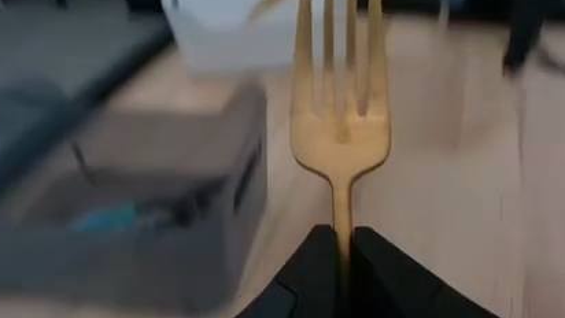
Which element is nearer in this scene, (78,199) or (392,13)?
(78,199)

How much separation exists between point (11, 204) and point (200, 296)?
0.633ft

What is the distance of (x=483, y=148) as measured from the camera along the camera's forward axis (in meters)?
0.35

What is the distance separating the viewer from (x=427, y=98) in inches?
16.14

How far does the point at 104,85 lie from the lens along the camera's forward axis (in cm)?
45.8

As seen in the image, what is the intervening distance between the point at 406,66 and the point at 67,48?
2615 mm

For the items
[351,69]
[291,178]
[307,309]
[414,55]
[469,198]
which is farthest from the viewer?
[414,55]

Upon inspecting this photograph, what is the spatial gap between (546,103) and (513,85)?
3.8 cm

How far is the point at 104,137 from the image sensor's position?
1.166ft

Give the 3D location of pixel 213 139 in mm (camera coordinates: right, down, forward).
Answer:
(-51, -15, 339)

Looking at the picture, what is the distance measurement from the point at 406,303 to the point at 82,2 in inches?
141.45

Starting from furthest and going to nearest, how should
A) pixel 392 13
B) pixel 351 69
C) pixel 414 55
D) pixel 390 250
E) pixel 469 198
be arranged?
pixel 392 13 > pixel 414 55 > pixel 469 198 > pixel 351 69 > pixel 390 250

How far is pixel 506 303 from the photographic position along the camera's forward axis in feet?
0.79

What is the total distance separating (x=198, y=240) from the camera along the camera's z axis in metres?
0.22

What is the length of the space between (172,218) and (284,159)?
0.335 ft

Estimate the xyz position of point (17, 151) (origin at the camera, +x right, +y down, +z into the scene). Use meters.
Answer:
(-0.199, -0.005, 0.346)

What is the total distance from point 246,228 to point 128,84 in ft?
0.92

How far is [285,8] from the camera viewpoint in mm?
511

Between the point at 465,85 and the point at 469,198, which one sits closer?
the point at 469,198

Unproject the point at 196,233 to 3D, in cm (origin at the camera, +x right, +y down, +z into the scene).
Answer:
(-4.1, 3.6, 21.5)

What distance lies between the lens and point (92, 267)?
24.0 centimetres

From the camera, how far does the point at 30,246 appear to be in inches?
9.26

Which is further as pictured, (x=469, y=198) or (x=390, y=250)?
(x=469, y=198)
